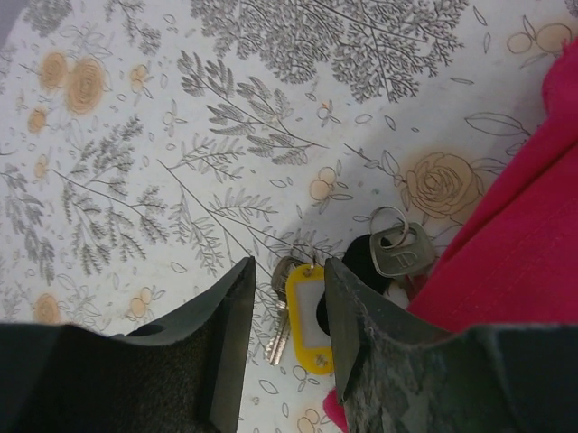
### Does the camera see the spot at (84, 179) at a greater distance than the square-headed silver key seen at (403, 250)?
Yes.

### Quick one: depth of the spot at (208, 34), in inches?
7.9 in.

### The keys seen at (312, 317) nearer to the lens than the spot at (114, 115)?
Yes.

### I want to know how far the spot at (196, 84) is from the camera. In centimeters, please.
20.1 cm.

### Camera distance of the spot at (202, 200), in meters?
0.193 m.

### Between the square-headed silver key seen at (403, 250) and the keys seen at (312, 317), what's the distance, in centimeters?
5.0 cm.

